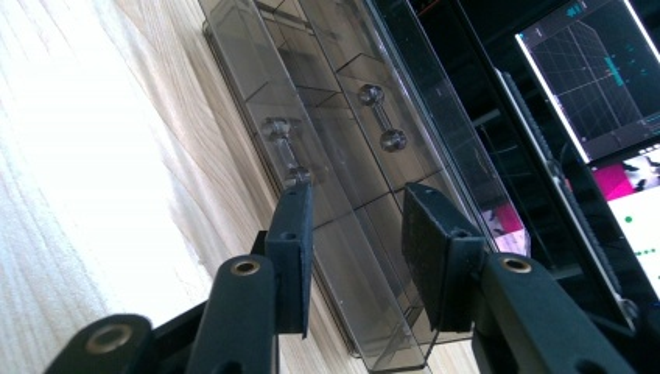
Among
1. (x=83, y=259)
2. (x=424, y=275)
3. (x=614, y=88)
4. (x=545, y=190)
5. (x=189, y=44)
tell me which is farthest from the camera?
(x=614, y=88)

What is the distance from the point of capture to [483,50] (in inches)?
49.63

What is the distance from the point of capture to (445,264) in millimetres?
73

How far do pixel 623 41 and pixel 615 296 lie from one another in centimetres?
89.3

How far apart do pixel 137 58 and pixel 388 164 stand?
0.470 feet

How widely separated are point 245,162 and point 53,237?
105mm

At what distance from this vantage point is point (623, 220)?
1302 millimetres

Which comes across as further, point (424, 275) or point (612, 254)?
point (612, 254)

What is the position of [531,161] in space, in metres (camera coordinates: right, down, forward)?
(0.695, -0.087, 1.157)

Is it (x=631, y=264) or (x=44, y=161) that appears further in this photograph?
(x=631, y=264)

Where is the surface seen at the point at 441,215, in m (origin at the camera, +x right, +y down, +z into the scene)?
(0.027, 0.007, 0.081)

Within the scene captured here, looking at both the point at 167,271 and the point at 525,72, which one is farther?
the point at 525,72

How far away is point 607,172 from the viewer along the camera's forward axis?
1296 millimetres

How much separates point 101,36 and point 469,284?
195mm

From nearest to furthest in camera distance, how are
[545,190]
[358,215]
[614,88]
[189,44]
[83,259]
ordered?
1. [83,259]
2. [358,215]
3. [189,44]
4. [545,190]
5. [614,88]

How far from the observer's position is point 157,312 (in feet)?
0.446

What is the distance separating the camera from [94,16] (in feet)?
0.547

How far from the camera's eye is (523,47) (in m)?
1.347

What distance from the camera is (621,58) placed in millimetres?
1215

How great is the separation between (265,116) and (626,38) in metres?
1.555

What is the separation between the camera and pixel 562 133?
134.0 centimetres

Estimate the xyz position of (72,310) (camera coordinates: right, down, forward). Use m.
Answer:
(-0.088, 0.043, 0.115)

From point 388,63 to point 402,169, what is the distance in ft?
0.175
